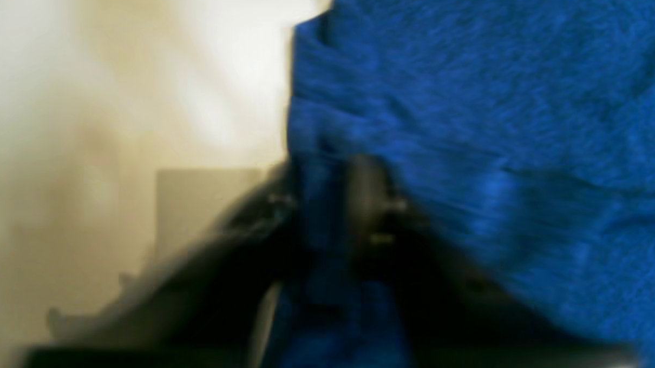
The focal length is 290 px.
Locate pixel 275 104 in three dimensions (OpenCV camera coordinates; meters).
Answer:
(-0.021, -0.032, 0.119)

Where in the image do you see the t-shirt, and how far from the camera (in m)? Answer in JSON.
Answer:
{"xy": [494, 128], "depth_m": 0.116}

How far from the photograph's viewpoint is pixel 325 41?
11.5 centimetres

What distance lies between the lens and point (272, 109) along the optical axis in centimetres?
11.9

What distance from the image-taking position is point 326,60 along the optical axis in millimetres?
113

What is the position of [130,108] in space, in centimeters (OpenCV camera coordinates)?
(-8.1, -3.1, 12.2)

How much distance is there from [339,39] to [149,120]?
83 millimetres

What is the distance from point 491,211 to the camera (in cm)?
11.3

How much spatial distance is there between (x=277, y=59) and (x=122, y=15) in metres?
0.07

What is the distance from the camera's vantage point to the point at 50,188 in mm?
122

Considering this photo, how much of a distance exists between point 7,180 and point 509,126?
0.21 m

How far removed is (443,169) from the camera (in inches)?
4.51

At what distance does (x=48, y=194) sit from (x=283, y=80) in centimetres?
10.8

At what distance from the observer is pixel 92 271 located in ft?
0.39

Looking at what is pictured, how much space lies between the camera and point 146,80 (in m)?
0.12
